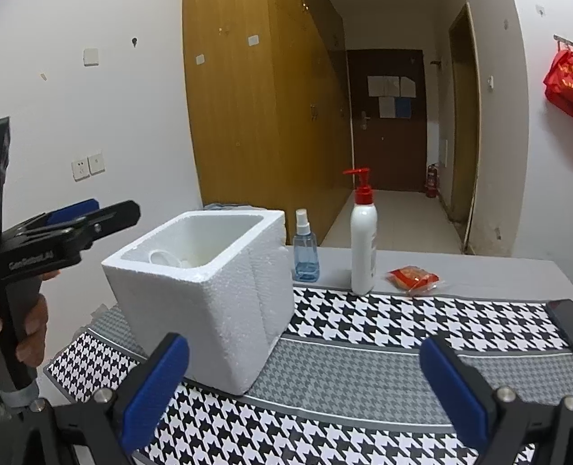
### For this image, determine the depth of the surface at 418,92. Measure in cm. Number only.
307.2

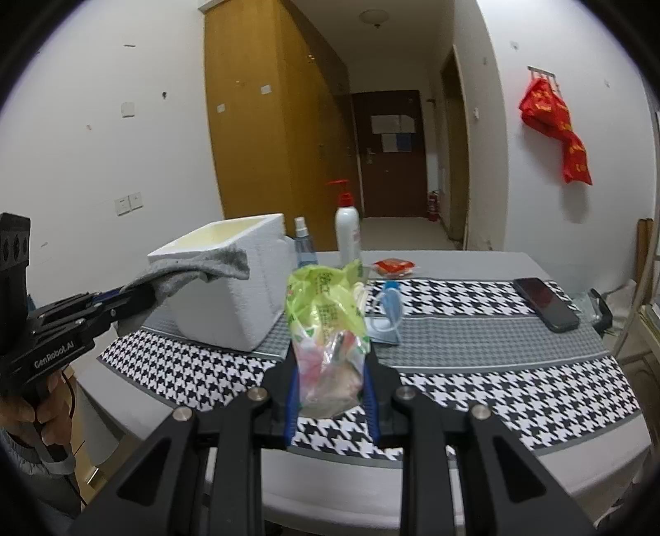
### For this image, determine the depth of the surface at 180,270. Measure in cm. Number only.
16.3

